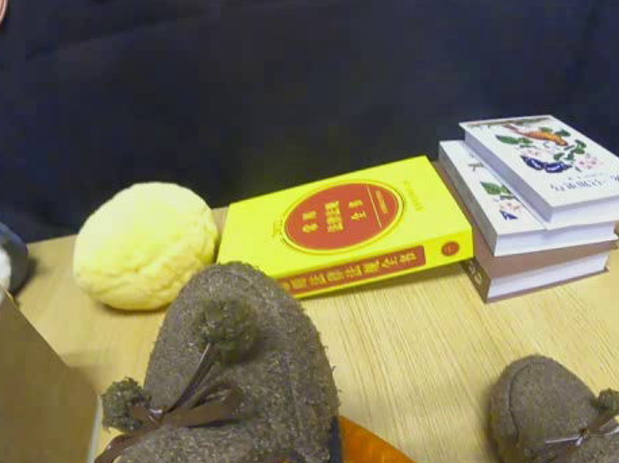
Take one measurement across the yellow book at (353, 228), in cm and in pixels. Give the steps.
Physical size ≈ 26.1 cm
Edge pixels: (218, 260), (459, 204)
Apparent size = √((459 − 218)² + (260 − 204)²) = 247 px
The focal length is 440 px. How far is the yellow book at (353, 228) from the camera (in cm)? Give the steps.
Depth = focal length × physical size ÷ apparent size = 440 × 26.1 ÷ 247 = 46.5 cm
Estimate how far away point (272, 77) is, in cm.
59.8
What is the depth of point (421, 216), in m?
0.441
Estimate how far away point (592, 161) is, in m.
0.452
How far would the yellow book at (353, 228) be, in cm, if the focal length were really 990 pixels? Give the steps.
Depth = focal length × physical size ÷ apparent size = 990 × 26.1 ÷ 247 = 104.6 cm
